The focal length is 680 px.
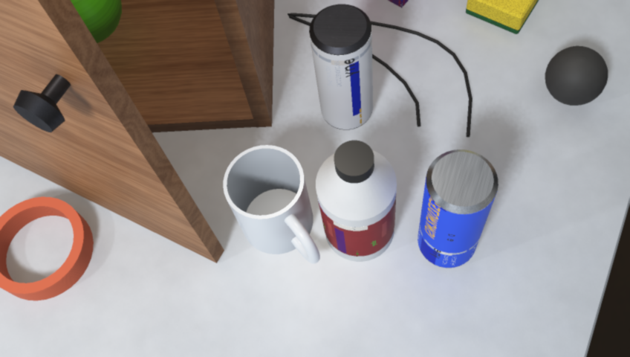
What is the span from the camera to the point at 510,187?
2.095 ft

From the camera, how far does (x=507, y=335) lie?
58.0 cm

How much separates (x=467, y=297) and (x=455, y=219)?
0.402 ft

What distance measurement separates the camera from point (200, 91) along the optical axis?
0.697 m

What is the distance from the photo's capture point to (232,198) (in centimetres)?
59.1

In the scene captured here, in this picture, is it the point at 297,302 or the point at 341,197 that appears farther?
the point at 297,302

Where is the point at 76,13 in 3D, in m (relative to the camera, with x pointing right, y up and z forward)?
(-0.115, 0.079, 0.326)

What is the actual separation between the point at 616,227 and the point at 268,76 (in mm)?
358

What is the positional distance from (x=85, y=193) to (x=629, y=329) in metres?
0.600

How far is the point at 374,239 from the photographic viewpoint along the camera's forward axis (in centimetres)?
57.5

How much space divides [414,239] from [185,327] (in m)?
0.222

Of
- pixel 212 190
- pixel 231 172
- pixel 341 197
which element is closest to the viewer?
pixel 341 197

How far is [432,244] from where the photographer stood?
22.46 inches

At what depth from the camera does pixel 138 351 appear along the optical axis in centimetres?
60.2

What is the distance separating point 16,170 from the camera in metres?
0.694

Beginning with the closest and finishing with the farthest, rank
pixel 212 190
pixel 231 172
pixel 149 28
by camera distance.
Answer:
pixel 231 172, pixel 212 190, pixel 149 28

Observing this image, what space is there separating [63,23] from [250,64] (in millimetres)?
280

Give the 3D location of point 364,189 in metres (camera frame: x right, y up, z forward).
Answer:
(0.038, -0.008, 0.516)

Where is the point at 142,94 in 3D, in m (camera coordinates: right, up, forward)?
(-0.179, 0.087, 0.702)

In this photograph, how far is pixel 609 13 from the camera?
71.4 cm

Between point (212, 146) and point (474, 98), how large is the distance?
26.9 cm

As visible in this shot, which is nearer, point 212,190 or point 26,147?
point 26,147
